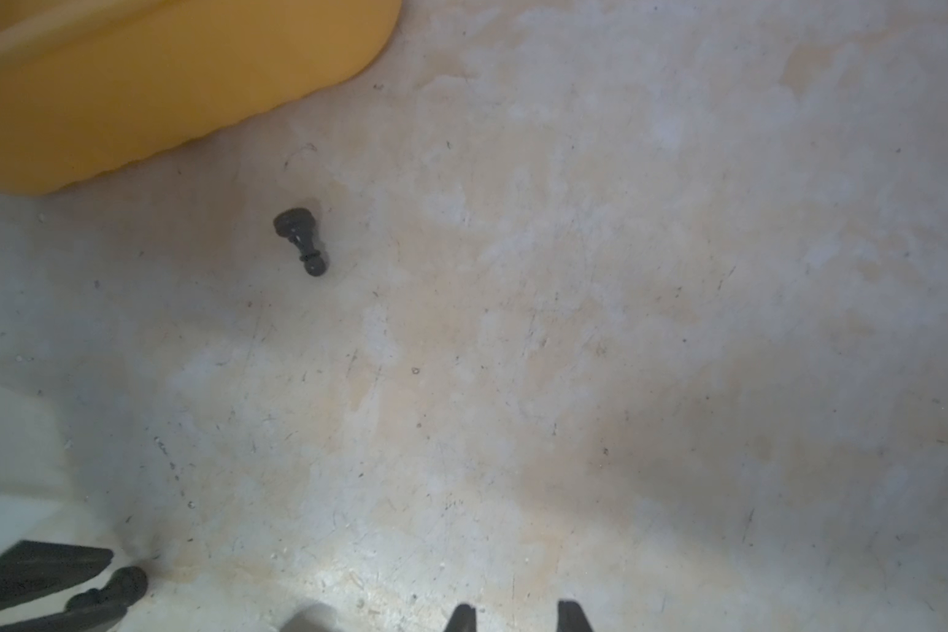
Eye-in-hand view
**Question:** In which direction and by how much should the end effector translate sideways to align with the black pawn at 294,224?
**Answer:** left by 3.6 inches

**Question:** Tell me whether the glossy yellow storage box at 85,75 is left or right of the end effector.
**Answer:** left

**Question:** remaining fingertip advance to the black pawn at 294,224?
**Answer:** 4.3 inches

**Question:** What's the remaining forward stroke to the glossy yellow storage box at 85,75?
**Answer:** 3.7 inches

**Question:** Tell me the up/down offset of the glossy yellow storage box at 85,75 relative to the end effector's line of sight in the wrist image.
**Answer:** up by 4.2 inches

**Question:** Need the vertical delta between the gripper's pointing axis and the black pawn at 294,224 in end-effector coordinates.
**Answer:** up by 2.5 inches

